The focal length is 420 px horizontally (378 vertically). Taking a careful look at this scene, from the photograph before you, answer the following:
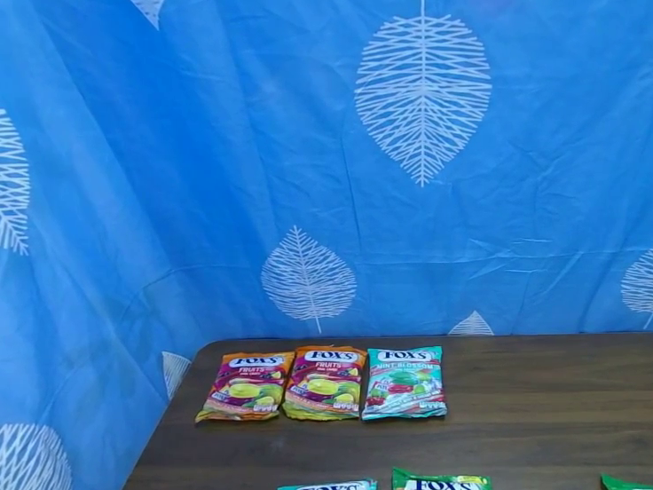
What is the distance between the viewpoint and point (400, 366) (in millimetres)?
692

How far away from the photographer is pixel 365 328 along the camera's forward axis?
0.802 metres

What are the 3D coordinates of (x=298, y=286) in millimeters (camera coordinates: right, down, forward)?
(-48, 80, 737)

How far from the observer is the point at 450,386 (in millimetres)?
662

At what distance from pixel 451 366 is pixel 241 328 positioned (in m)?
0.411

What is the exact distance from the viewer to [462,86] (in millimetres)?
504

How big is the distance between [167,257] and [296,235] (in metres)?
0.223

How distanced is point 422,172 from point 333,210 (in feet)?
0.486

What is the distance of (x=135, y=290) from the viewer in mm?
678

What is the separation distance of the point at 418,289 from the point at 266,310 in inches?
11.27

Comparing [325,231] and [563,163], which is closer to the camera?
[563,163]

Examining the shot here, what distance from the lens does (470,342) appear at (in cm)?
75.9

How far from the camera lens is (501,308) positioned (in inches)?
28.67

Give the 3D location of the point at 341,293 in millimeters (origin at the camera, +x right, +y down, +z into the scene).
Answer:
(27, 97, 747)

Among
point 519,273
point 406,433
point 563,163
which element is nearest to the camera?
point 563,163

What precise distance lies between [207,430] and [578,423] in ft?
1.895

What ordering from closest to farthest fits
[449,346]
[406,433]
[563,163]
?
[563,163] → [406,433] → [449,346]

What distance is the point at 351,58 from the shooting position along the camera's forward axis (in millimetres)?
508

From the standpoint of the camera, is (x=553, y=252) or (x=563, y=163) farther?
(x=553, y=252)

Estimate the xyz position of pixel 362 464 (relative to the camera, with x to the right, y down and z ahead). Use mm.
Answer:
(51, 347, 569)

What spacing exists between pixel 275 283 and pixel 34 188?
1.154 ft

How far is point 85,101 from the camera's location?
0.573 m

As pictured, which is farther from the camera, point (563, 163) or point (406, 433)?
point (406, 433)
